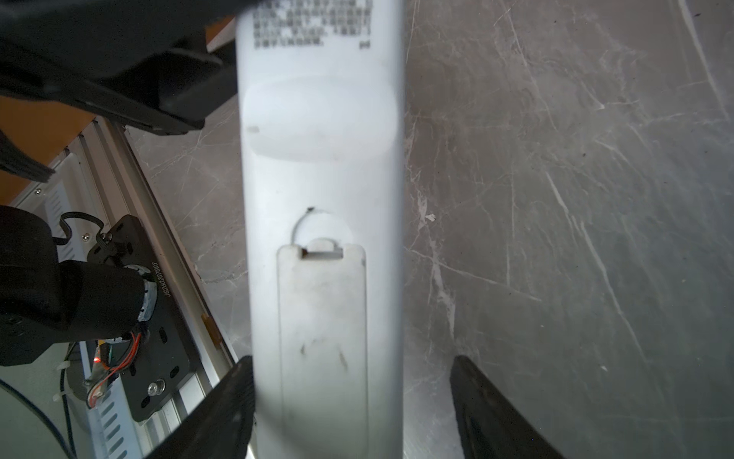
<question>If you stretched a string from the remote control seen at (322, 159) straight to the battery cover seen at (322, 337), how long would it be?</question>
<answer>around 4.7 centimeters</answer>
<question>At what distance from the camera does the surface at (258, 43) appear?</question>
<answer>around 6.9 centimeters</answer>
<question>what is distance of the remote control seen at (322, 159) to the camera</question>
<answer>around 7.1 centimeters</answer>
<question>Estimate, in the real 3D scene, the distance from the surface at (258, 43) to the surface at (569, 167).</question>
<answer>around 22.4 centimeters</answer>
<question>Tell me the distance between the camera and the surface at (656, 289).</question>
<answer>around 16.0 centimeters</answer>
